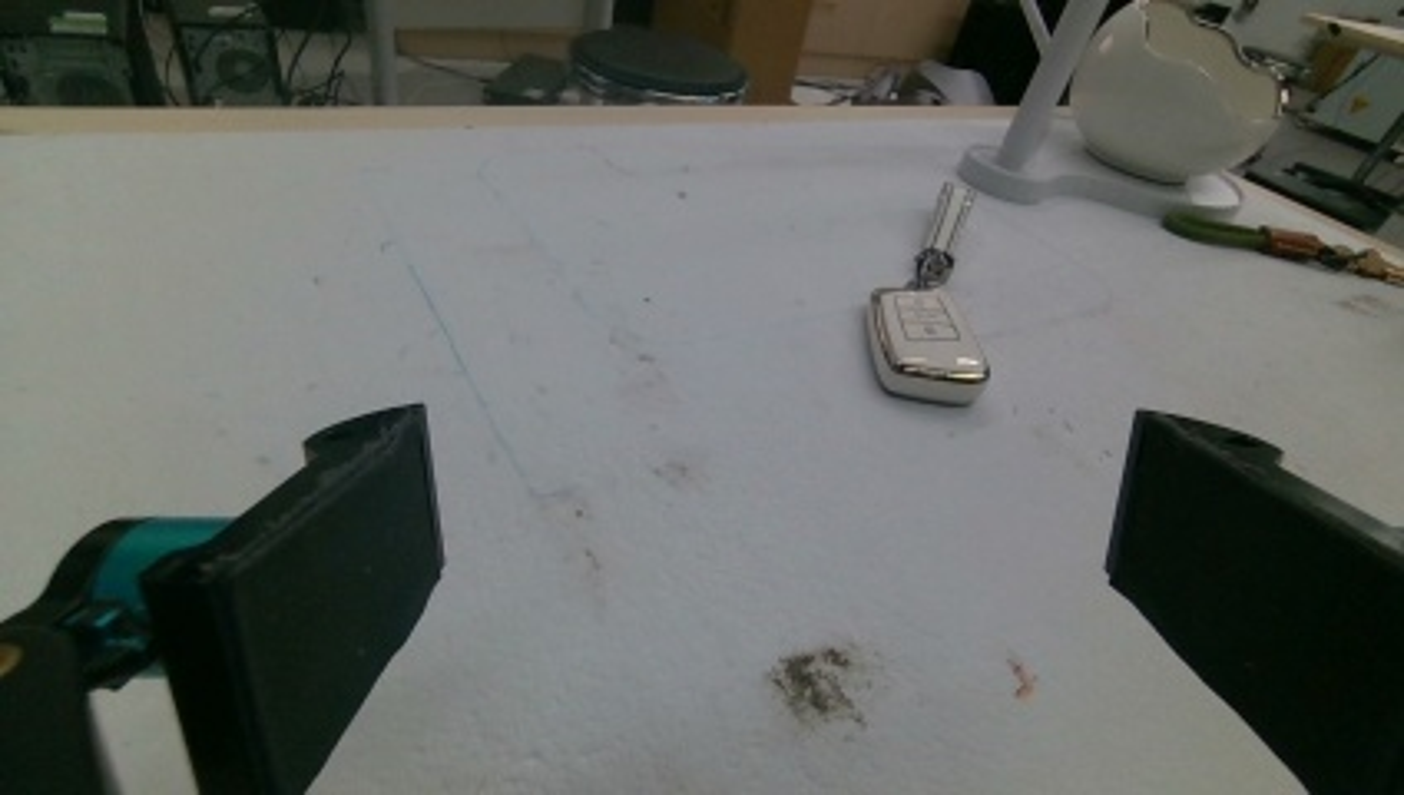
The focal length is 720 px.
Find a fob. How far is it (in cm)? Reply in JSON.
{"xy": [928, 356], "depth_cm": 26.7}
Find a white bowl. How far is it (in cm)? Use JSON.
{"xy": [1177, 107], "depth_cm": 45.7}
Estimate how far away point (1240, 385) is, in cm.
32.8
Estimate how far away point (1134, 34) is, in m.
0.465
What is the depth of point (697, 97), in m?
1.149
